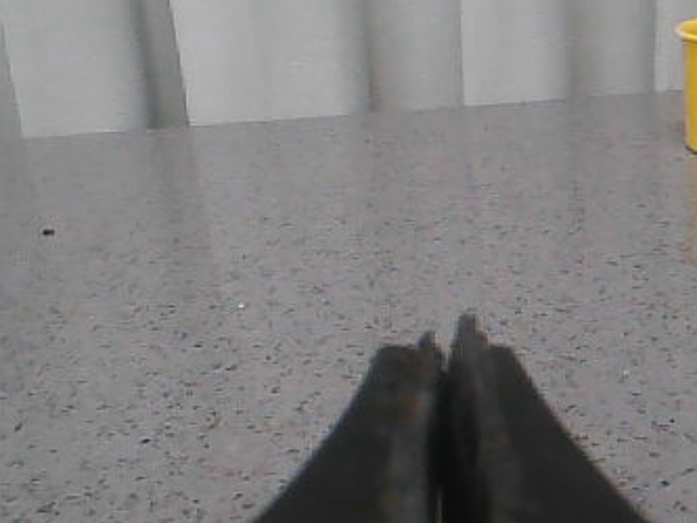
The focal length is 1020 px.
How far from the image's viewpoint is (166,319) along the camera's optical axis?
0.433 metres

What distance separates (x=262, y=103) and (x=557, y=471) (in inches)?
25.89

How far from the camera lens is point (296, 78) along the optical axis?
72.0cm

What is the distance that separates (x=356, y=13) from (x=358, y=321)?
35.8 centimetres

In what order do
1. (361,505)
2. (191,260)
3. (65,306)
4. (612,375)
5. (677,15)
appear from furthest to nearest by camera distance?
(677,15)
(191,260)
(65,306)
(612,375)
(361,505)

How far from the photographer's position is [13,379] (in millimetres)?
397

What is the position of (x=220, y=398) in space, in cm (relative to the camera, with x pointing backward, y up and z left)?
(-36.1, -4.6, 4.3)

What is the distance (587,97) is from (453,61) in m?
0.099

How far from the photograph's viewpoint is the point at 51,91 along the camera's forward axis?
2.413 ft

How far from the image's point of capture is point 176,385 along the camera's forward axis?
37.4cm

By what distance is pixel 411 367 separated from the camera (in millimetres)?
112

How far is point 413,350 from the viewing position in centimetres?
11.7

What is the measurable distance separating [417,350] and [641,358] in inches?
9.82

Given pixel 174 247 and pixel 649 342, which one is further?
pixel 174 247

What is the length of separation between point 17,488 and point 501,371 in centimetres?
25.1

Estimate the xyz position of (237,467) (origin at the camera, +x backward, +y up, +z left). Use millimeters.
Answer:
(-319, -61, 33)

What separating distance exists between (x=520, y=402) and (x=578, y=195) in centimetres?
42.4

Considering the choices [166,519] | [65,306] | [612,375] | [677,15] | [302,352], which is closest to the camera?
[166,519]

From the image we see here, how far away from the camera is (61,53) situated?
725 millimetres

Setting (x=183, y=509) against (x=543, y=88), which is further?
(x=543, y=88)

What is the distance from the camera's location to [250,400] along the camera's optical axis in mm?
356

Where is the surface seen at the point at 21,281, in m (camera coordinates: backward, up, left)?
(-0.493, -0.008, 0.149)

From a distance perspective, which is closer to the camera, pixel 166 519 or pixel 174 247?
pixel 166 519
